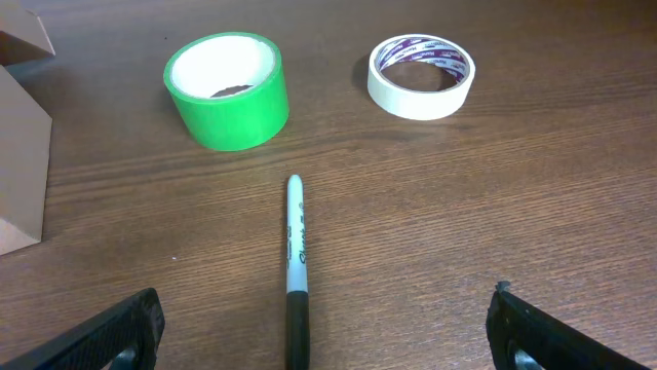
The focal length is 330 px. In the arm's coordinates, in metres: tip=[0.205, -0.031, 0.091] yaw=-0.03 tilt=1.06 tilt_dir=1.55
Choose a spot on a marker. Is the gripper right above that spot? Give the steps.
Marker: pixel (298, 324)
Where the gripper would land: (331, 362)
Offset right in the picture ≈ -0.019 m
Offset up in the picture ≈ 0.016 m
Picture right, in the arm's axes = (cos(yaw), sin(yaw)) = (cos(-0.03), sin(-0.03)) = (1.000, -0.030)
Picture up, in the arm's axes = (-sin(yaw), cos(yaw)) = (0.030, 1.000)
Move = offset right × picture right + offset up × picture up = -0.019 × (1.000, -0.030) + 0.016 × (0.030, 1.000) = (-0.019, 0.017) m
Goal = tip + move = (0.205, -0.031) + (-0.019, 0.017) = (0.186, -0.014) m
Length of the move = √((-0.019)² + 0.017²) = 0.025 m
Lined up (within 0.02 m)? 0.025 ≥ 0.02, so no
